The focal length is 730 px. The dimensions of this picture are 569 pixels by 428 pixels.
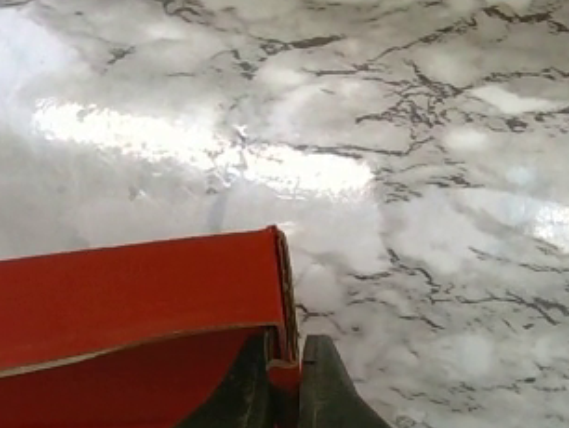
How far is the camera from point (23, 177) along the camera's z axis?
0.201 metres

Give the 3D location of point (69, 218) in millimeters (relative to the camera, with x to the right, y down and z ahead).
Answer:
(-57, 2, 198)

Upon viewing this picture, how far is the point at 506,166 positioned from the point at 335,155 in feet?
0.139

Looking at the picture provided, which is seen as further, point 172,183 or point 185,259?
point 172,183

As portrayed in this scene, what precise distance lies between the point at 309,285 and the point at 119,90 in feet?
0.236

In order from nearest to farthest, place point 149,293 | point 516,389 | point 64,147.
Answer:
1. point 149,293
2. point 516,389
3. point 64,147

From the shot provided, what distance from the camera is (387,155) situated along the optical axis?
0.601ft

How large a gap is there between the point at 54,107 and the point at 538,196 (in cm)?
12.8

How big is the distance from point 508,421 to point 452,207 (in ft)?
0.179

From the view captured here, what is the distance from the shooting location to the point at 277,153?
0.188m

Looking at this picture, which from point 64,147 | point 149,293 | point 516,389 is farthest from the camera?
point 64,147

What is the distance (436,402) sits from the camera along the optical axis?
0.582ft

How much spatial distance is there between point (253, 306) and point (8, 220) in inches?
4.41

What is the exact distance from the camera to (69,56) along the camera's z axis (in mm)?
200

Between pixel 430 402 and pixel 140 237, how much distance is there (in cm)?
8.6

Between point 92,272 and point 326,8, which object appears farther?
point 326,8

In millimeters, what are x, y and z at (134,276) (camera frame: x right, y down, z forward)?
(-24, 10, 119)

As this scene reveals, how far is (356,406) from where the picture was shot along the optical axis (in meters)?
0.104

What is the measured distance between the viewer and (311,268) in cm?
18.5

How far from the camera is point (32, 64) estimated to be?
0.662 feet

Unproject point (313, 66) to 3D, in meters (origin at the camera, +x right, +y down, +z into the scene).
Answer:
(0.008, -0.037, 0.188)

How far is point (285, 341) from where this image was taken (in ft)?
0.406

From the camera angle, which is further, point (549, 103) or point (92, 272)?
point (549, 103)
